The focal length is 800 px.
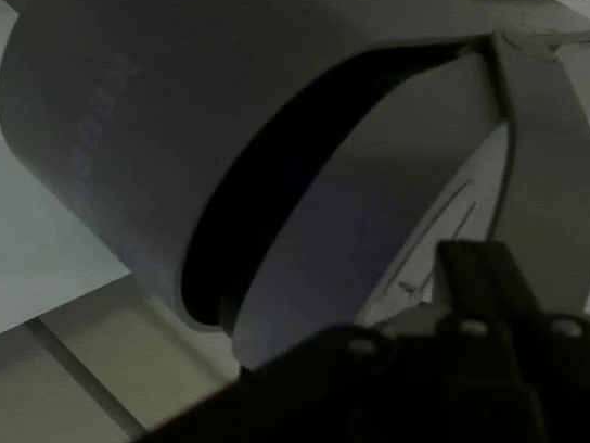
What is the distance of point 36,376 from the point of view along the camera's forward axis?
127.5 centimetres

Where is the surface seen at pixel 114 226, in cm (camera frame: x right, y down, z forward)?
(-5.4, 0.1, 24.1)

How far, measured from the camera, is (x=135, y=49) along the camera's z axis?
0.763ft

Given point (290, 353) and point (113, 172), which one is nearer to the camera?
point (290, 353)

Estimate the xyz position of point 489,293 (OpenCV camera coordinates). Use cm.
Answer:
(3.5, 1.3, 14.1)

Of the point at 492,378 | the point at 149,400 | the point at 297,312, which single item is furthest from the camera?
the point at 149,400

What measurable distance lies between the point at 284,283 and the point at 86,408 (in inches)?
44.26

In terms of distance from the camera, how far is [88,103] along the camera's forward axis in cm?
23.8

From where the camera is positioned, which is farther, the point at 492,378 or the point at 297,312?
the point at 297,312

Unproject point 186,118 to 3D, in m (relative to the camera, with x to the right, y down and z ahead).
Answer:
(-0.030, -0.028, 0.221)

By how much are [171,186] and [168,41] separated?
0.140 feet

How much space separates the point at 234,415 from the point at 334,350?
0.021m

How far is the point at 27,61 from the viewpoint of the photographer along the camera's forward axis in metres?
0.251

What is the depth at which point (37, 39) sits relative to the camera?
0.249 m

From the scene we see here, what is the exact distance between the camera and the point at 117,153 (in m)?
0.232

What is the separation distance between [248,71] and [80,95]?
0.055m

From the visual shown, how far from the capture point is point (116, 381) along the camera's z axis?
4.298 feet

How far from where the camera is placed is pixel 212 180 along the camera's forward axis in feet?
0.701

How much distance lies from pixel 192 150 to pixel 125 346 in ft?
3.935

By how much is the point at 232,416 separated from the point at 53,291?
66.1cm

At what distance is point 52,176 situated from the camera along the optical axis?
10.10 inches

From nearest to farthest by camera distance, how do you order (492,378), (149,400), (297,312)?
1. (492,378)
2. (297,312)
3. (149,400)
